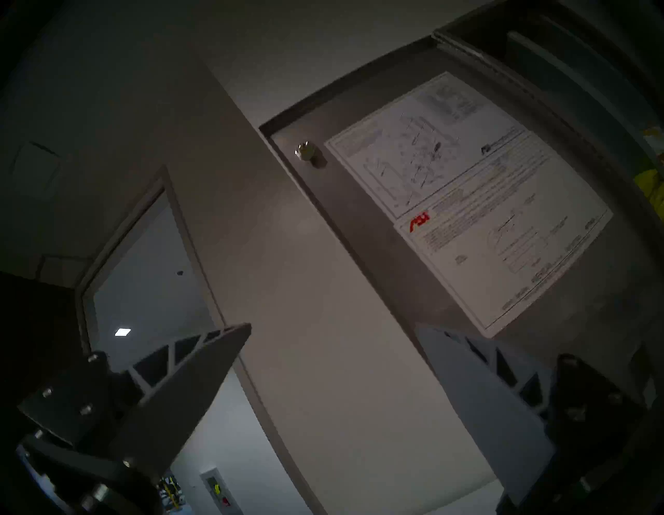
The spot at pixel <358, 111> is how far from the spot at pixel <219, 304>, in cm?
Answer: Roughly 66.8 cm.
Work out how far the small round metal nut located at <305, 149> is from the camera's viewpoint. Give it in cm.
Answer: That's 29.5 cm.
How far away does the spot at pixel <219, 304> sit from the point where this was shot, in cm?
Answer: That's 75.0 cm.
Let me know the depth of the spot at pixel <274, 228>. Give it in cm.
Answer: 74.1 cm from the camera.
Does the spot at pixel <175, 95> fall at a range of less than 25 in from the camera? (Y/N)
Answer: N
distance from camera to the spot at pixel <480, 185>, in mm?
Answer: Maybe 246 mm.
